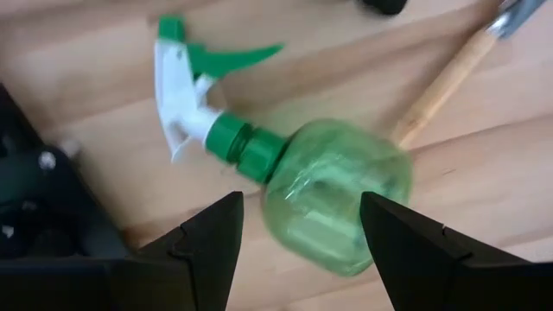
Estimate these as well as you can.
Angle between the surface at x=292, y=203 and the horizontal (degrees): 17
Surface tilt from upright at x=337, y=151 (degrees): 44
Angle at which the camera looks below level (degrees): 65
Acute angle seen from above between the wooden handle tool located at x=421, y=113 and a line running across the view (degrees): 52
